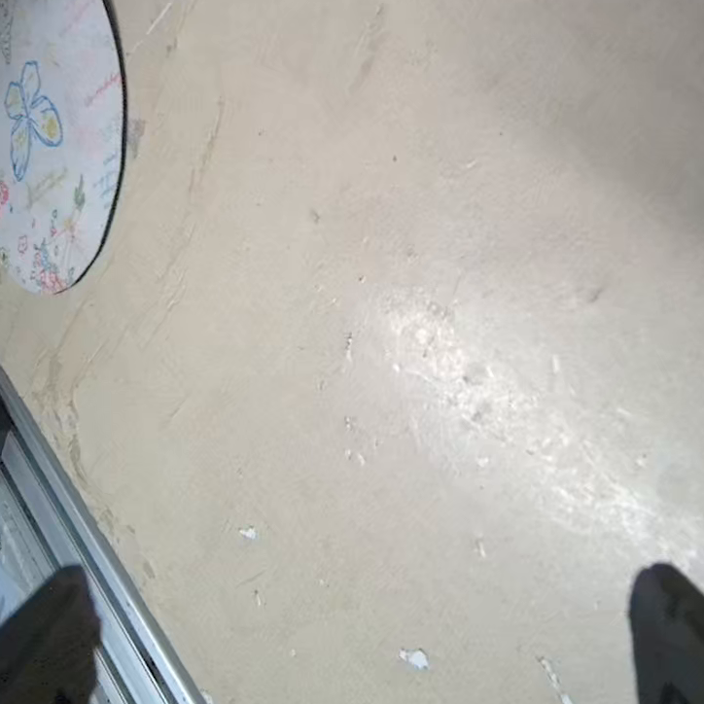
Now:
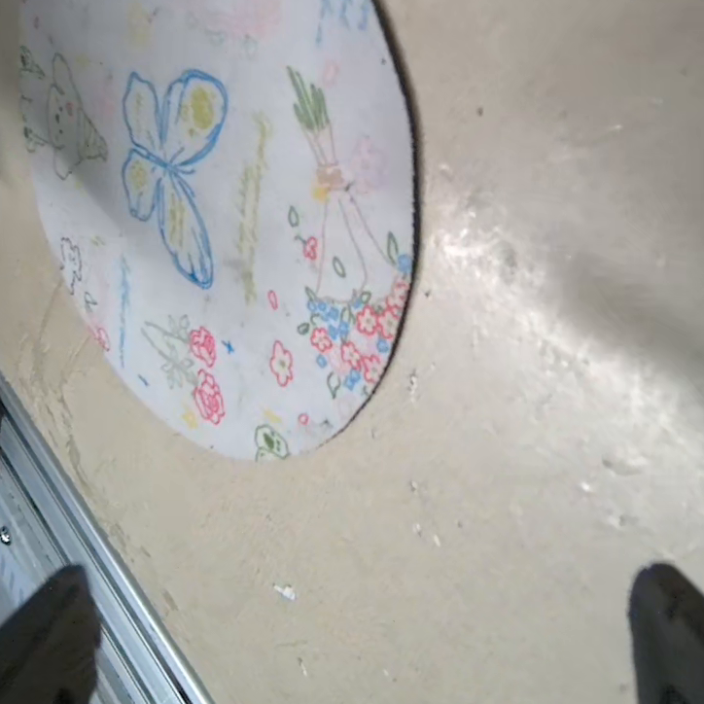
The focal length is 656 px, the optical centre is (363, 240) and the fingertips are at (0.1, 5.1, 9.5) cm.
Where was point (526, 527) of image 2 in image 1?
[418, 436]
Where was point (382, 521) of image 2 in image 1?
[324, 454]
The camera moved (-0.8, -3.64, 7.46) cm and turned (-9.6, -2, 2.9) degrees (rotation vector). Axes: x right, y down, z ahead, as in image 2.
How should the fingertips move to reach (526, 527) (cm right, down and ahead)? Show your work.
Match in image 1: (418, 436)
Lens distortion: small
With the camera's turn undone = (418, 436) rotated by (9.6, 2, -2.9) degrees = (446, 318)
Disparity in y = 318 - 527 = -209 px
Pixels from centre = 318 - 240 = 78 px
Depth = (focal length * move down - pixels from centre * move ahead) / disparity = (656 * (-3.64) - 78 * 7.46) / (-209) = (-2387.84 - 581.88) / (-209) = -2969.72 / (-209) = 14.2 cm
Right of the camera ≈ 3.5 cm
Down from the camera ≈ 5.8 cm
Offset = (right, down, depth) - fingertips = (3.5, 5.8, 14.2) - (0.1, 5.1, 9.5) = (3.4, 0.7, 4.7) cm
If I closed now, would that point be between the fingertips? no
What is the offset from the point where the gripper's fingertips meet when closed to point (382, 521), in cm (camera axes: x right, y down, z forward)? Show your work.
Match in image 1: (324, 454)
Lens distortion: small
With the camera's turn undone = (324, 454) rotated by (9.6, 2, -2.9) degrees = (356, 339)
Disparity in y = 339 - 521 = -182 px
Pixels from centre = 339 - 240 = 99 px
Depth = (focal length * move down - pixels from centre * move ahead) / disparity = (656 * (-3.64) - 99 * 7.46) / (-182) = (-2387.84 - 738.54) / (-182) = -3126.38 / (-182) = 17.2 cm
Right of the camera ≈ 0.5 cm
Down from the camera ≈ 6.9 cm
Offset = (right, down, depth) - fingertips = (0.5, 6.9, 17.2) - (0.1, 5.1, 9.5) = (0.4, 1.8, 7.7) cm
If I closed now, would that point be between the fingertips? no
